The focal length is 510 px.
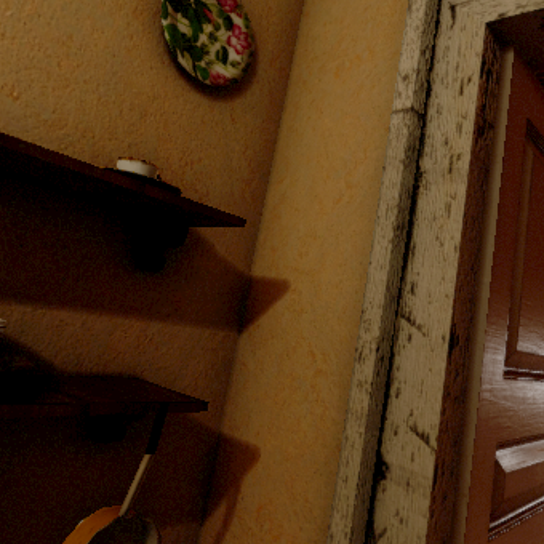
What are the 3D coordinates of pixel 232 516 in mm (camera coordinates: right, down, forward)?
(-87, 622, 1421)

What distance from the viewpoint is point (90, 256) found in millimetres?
1227

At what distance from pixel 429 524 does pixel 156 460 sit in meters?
0.69

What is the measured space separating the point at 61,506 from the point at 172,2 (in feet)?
3.90

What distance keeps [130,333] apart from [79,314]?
0.44 ft

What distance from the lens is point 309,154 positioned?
148 cm

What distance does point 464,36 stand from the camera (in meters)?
1.17

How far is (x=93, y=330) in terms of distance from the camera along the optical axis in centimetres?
125

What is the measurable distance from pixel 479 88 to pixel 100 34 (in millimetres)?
886

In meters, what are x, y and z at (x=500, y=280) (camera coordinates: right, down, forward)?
(0.55, 0.02, 1.18)

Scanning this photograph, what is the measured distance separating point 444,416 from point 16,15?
1.20 meters

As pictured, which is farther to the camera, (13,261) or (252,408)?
(252,408)

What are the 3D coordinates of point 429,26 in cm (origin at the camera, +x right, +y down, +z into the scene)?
(41, -64, 122)

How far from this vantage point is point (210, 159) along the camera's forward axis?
1426 millimetres

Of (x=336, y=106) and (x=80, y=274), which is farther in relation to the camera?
(x=336, y=106)

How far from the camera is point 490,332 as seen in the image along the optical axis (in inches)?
45.2

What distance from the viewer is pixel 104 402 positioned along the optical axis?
981 mm

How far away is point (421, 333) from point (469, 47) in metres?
0.70

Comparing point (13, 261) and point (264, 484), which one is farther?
point (264, 484)

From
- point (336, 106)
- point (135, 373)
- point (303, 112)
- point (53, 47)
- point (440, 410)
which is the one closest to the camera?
point (440, 410)

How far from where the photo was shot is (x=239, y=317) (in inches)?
60.6

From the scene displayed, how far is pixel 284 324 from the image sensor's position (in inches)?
55.9

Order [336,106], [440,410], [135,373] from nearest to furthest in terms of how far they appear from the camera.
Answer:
1. [440,410]
2. [135,373]
3. [336,106]
